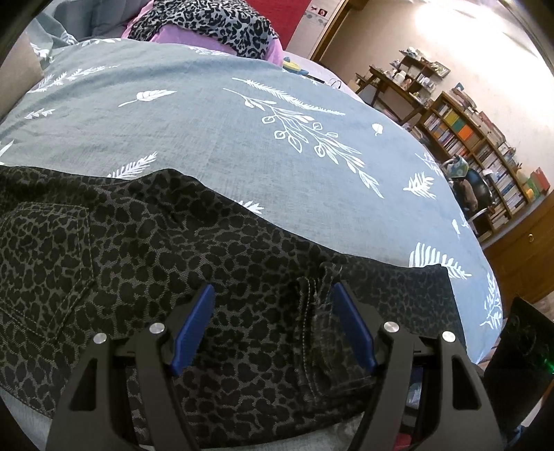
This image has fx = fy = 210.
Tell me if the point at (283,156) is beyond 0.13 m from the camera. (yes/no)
Yes

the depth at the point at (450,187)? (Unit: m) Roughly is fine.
Roughly 1.18 m

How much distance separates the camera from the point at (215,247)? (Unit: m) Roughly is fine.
Roughly 0.14 m

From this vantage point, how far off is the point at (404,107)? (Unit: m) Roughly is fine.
Roughly 2.11 m

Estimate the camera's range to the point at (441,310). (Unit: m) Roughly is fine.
Roughly 0.20 m

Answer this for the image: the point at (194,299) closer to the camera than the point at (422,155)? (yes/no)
Yes

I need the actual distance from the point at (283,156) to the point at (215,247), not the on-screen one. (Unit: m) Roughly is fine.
Roughly 0.20 m

